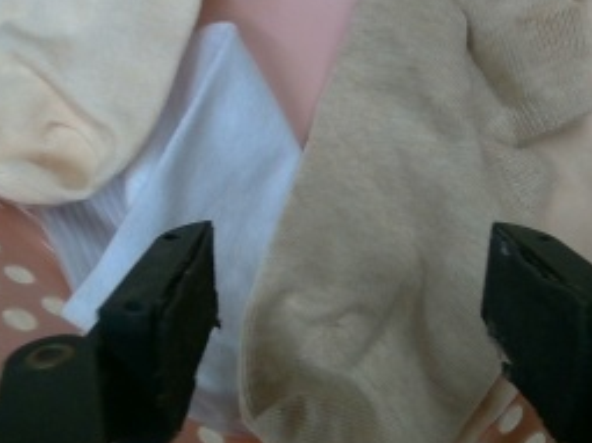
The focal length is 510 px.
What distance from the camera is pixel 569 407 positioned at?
7.0 cm

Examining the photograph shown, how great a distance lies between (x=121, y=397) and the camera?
71mm

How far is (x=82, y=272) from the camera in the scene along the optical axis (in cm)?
16.2

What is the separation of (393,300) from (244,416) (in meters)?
0.051

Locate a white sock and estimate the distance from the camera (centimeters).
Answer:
(212, 147), 13.9 centimeters

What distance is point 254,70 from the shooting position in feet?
0.481

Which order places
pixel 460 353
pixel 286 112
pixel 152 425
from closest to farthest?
pixel 152 425, pixel 460 353, pixel 286 112

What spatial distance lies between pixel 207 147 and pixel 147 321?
0.255 feet

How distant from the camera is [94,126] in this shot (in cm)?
14.1

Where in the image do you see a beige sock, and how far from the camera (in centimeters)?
[398,237], 14.3 centimeters

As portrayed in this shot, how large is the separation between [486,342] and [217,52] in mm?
108

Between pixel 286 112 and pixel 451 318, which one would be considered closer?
pixel 451 318

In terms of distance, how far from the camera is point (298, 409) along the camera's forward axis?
131mm

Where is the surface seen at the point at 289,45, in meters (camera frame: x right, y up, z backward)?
(-0.002, 0.056, -0.159)

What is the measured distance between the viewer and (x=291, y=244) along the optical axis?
14.3 centimetres

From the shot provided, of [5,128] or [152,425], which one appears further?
[5,128]

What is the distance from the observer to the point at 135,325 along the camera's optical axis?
0.226ft

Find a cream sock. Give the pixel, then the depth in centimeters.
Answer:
(61,66), 14.3 centimeters

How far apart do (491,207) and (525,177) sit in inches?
0.71

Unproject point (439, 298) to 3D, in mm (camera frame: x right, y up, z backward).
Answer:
(39, -21, -137)
